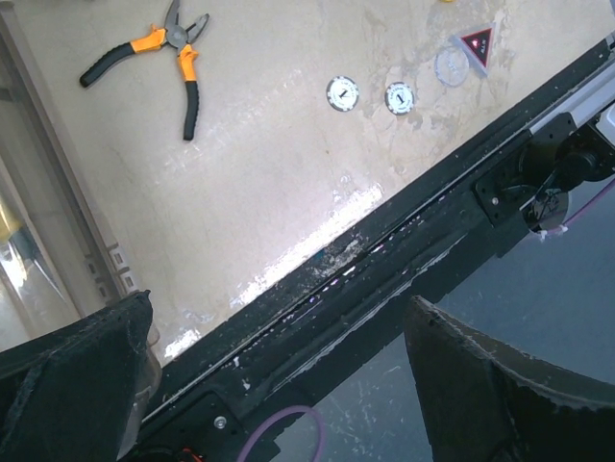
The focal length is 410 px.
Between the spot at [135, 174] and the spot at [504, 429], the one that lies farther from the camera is the spot at [135, 174].
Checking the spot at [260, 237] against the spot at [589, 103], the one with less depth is the spot at [260, 237].
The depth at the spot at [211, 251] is 448mm.
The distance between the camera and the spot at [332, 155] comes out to 489mm.
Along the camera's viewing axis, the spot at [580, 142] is 466mm out.
